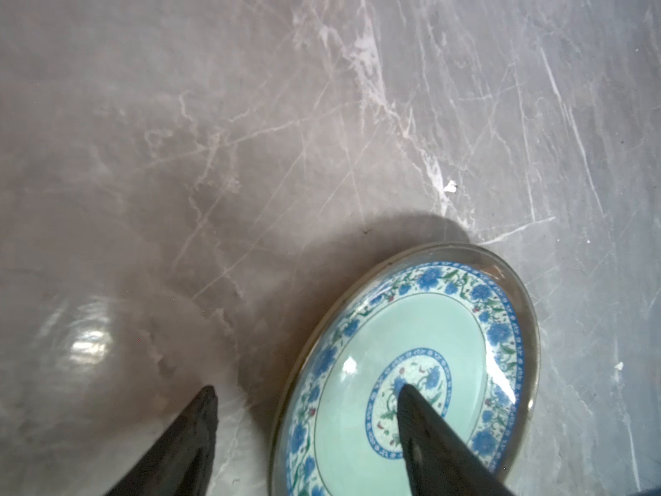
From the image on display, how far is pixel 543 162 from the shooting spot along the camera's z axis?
17.1 cm

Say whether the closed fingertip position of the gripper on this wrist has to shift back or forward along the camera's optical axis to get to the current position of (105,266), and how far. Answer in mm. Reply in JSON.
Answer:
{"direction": "back", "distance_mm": 17}

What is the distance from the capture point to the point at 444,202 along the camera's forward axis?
5.50 inches

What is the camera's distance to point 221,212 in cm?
9.3

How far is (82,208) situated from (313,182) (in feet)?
0.241

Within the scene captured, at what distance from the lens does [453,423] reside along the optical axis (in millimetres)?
159

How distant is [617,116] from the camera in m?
0.200

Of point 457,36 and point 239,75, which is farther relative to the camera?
point 457,36

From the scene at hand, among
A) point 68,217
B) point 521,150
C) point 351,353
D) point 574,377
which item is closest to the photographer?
point 68,217

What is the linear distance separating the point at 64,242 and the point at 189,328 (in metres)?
0.043

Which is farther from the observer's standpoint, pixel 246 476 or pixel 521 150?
pixel 521 150

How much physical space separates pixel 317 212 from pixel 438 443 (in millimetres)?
78

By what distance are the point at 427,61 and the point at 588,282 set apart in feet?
0.637

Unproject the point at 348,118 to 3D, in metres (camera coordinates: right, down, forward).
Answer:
(0.006, -0.048, 0.109)

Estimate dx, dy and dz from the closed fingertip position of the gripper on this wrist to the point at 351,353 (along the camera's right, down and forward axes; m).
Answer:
(0.016, -0.006, 0.026)

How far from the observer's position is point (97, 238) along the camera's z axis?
0.077m

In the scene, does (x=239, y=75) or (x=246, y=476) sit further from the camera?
(x=246, y=476)

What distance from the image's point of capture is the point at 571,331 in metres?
0.212

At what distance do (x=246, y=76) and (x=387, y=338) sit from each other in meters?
0.113

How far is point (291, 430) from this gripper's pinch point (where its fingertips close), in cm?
2.0

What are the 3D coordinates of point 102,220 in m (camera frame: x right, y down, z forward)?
(-0.068, -0.008, 0.077)

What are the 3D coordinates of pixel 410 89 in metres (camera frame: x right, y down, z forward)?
(0.034, -0.064, 0.121)

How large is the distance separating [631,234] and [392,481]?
248mm

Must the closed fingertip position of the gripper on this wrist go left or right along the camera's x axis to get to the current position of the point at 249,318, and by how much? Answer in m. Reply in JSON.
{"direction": "left", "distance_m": 0.024}

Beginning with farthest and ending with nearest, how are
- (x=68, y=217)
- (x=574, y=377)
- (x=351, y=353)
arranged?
(x=574, y=377) → (x=351, y=353) → (x=68, y=217)

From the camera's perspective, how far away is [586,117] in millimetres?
184

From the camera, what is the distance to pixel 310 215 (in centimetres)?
10.8
